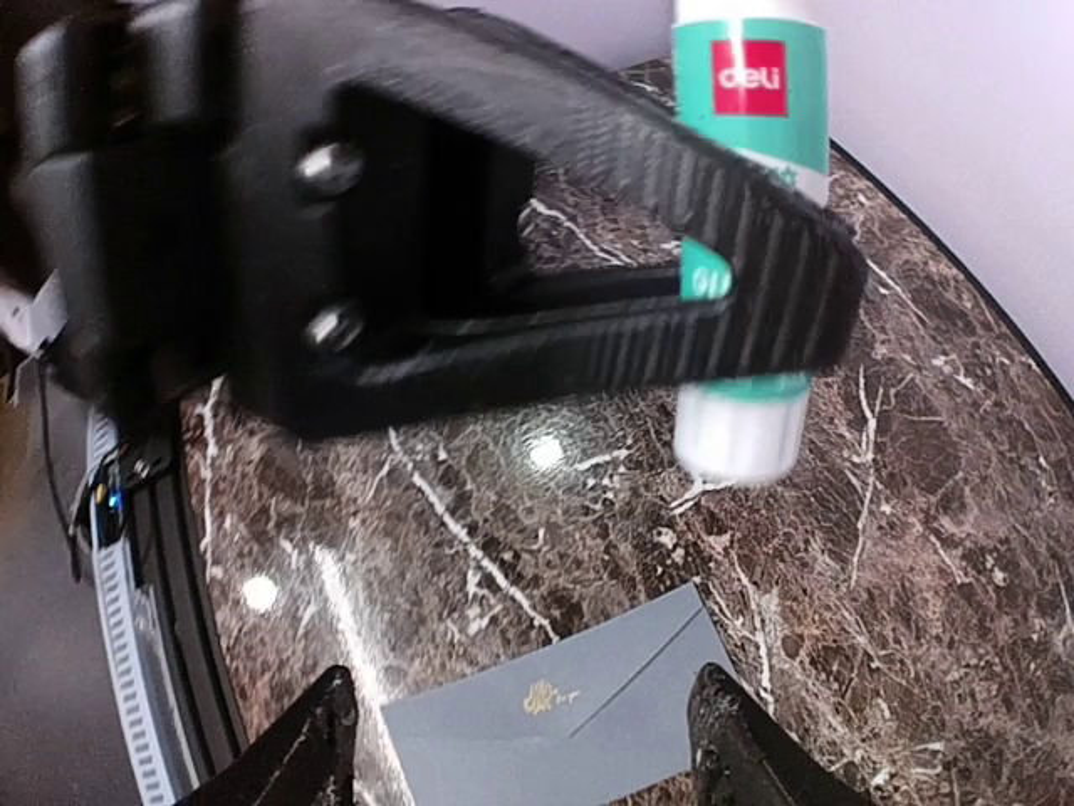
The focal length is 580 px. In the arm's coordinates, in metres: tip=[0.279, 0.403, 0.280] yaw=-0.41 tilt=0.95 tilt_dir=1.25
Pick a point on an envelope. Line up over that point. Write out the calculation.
Envelope: pixel (576, 722)
Going straight down, the gripper lands at: (577, 692)
Error right in the picture ≈ -0.001 m
Error up in the picture ≈ -0.019 m
Picture right, in the arm's axes = (cos(yaw), sin(yaw)) = (cos(-0.41), sin(-0.41)) = (0.917, -0.399)
Picture up, in the arm's axes = (-sin(yaw), cos(yaw)) = (0.399, 0.917)
Move = error right × picture right + error up × picture up = -0.001 × (0.917, -0.399) + (-0.019) × (0.399, 0.917) = (-0.008, -0.017) m
Goal = tip + move = (0.279, 0.403) + (-0.008, -0.017) = (0.271, 0.386) m
Length of the move = √((-0.008)² + (-0.017)²) = 0.019 m
Lined up before the move (within 0.02 m)? 0.019 < 0.02, so yes
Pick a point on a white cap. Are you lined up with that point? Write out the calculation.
White cap: pixel (732, 440)
Going straight down, the gripper lands at: (577, 692)
Error right in the picture ≈ 0.033 m
Error up in the picture ≈ 0.033 m
Picture right, in the arm's axes = (cos(yaw), sin(yaw)) = (cos(-0.41), sin(-0.41)) = (0.917, -0.399)
Picture up, in the arm's axes = (-sin(yaw), cos(yaw)) = (0.399, 0.917)
Move = error right × picture right + error up × picture up = 0.033 × (0.917, -0.399) + 0.033 × (0.399, 0.917) = (0.043, 0.017) m
Goal = tip + move = (0.279, 0.403) + (0.043, 0.017) = (0.322, 0.420) m
Length of the move = √(0.043² + 0.017²) = 0.046 m
Lined up (within 0.02 m)? 0.046 ≥ 0.02, so no
